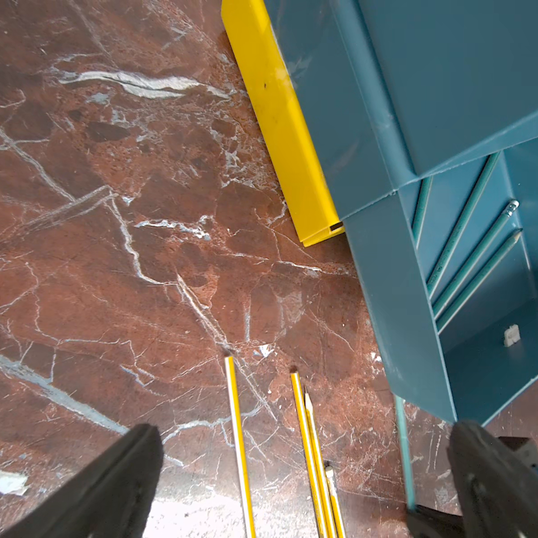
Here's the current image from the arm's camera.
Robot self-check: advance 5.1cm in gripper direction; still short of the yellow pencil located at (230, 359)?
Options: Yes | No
Yes
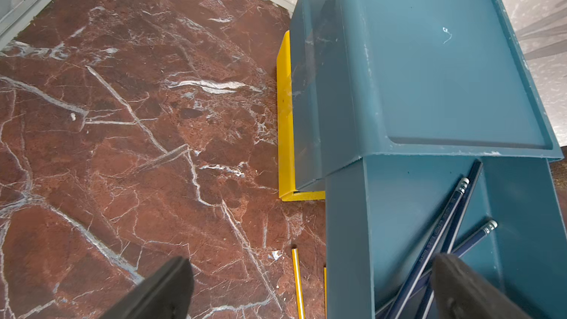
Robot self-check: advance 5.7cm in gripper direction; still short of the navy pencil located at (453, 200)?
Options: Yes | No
Yes
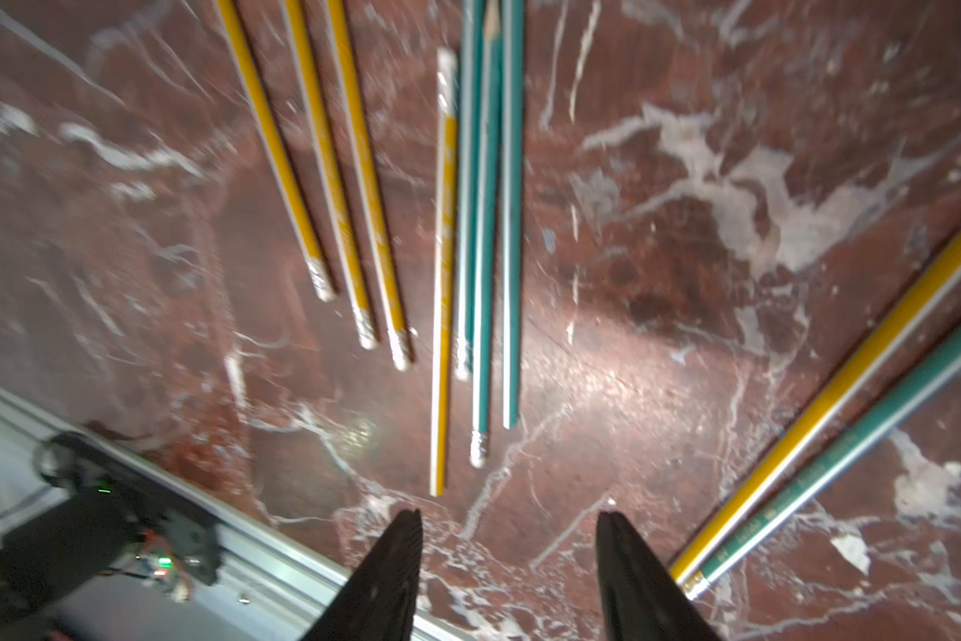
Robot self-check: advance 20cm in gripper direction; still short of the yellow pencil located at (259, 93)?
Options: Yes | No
No
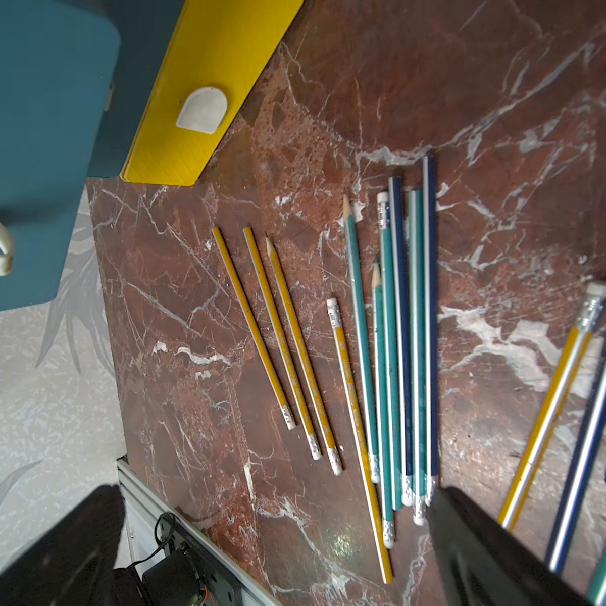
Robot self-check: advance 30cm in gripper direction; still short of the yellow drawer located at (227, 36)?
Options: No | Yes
No
